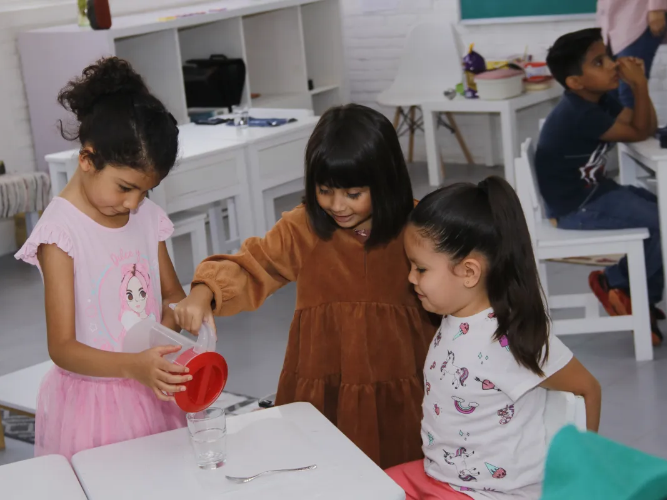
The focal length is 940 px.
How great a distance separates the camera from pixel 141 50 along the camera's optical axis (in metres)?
5.51

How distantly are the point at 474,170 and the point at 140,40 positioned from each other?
235 centimetres

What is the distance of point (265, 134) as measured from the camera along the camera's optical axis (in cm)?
391

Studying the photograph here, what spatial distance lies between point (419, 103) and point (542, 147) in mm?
2621

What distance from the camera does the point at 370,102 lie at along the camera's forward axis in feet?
23.0

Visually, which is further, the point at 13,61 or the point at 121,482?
the point at 13,61

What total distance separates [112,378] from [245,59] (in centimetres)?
442

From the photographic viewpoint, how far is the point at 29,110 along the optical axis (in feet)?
17.3

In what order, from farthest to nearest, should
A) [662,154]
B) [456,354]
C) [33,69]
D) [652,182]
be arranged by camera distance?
[33,69] → [652,182] → [662,154] → [456,354]

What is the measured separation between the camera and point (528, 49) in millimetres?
6091

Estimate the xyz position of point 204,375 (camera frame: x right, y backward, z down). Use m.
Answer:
(-0.19, -1.36, 0.18)

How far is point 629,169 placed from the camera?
382 centimetres

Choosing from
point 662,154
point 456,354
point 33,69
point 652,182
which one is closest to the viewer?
point 456,354

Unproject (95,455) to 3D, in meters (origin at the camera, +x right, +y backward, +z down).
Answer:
(-0.36, -1.42, 0.31)

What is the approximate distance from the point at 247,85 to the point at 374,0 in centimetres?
138

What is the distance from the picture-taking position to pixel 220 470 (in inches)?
52.6

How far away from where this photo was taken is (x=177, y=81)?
5.45 meters

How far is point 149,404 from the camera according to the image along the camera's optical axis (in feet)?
5.89

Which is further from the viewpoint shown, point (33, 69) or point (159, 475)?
point (33, 69)

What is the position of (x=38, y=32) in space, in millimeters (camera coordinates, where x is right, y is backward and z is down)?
(-1574, -5044, -1159)

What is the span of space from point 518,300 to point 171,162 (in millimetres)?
649

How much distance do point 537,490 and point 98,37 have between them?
3922mm

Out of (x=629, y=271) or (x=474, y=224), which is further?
(x=629, y=271)
